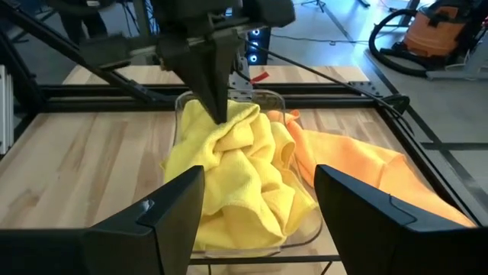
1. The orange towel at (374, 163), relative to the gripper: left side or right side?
Right, as far as I can tell.
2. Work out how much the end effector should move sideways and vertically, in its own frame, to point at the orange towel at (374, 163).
Go 0.186m to the right and 0.114m down.
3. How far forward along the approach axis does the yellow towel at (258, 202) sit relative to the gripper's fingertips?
Roughly 0.092m ahead of the tips.
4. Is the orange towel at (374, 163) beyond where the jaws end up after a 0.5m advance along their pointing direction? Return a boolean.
false
